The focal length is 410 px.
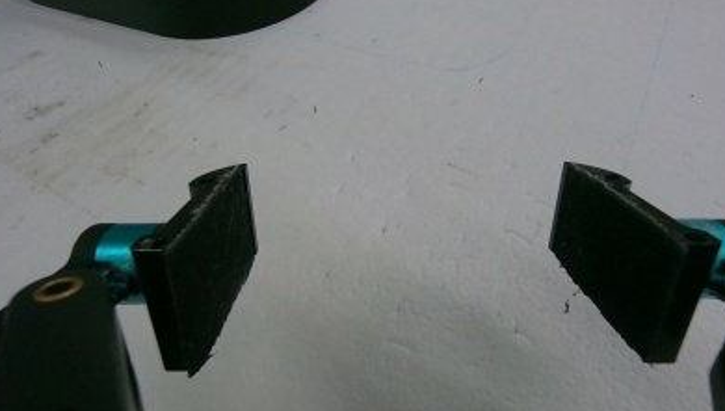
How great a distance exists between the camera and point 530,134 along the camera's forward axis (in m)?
0.179

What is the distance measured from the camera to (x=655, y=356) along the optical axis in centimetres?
7.4

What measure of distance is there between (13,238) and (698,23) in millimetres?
358

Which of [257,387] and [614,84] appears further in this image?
[614,84]

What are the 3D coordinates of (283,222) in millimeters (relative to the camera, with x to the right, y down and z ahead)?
(-31, 7, 161)

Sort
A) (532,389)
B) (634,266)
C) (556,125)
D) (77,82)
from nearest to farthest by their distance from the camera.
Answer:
(634,266) → (532,389) → (556,125) → (77,82)

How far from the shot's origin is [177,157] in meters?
0.193

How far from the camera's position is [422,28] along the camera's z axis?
0.247 m

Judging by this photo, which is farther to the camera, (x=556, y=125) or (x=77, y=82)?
(x=77, y=82)

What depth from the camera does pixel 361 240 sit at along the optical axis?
152 millimetres

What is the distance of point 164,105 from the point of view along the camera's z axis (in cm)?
22.2

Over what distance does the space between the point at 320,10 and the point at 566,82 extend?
166 millimetres

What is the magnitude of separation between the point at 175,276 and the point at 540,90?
7.43 inches

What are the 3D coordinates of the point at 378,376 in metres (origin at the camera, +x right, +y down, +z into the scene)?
(0.005, 0.051, 0.119)

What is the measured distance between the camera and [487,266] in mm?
139

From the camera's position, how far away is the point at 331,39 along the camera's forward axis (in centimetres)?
24.8

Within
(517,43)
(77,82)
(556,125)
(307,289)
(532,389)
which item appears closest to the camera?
(532,389)

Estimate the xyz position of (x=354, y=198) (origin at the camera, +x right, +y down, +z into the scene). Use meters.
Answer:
(-0.003, -0.003, 0.165)

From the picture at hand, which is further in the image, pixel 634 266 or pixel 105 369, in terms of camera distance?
pixel 634 266

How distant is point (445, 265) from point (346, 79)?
12.5 cm

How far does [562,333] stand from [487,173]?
0.229 ft

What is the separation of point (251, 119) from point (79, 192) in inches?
3.31

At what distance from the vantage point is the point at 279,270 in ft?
0.481
